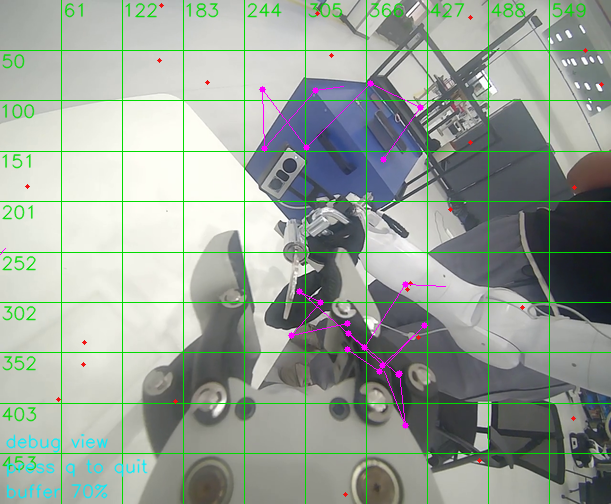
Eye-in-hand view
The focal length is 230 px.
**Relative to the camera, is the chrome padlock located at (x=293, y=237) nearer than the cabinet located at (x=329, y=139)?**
yes

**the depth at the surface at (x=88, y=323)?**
28.8 cm

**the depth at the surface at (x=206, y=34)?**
183.0 cm

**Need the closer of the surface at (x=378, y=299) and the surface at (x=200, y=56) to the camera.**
the surface at (x=378, y=299)

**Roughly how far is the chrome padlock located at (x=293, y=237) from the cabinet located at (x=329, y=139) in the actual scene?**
56.5 cm

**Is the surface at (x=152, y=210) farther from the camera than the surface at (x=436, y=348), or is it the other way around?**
the surface at (x=436, y=348)

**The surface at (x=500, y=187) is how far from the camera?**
355.8 cm

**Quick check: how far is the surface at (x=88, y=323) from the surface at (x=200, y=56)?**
216.1 cm

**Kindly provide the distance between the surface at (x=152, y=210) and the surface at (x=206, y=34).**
234.2 cm

